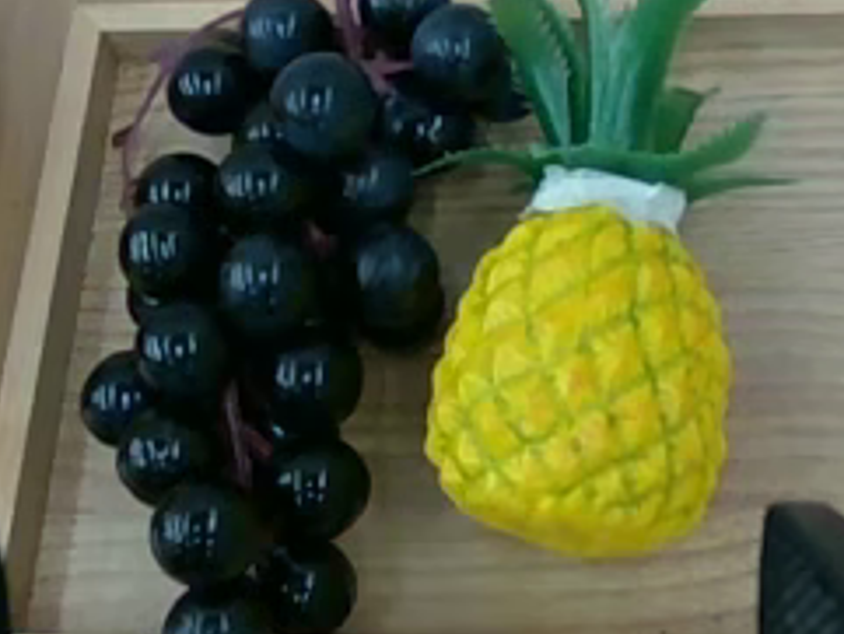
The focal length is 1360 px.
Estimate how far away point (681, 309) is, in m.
0.26
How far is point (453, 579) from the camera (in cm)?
28.6
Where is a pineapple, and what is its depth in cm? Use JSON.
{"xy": [576, 439], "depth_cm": 23.9}
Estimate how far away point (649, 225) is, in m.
0.27
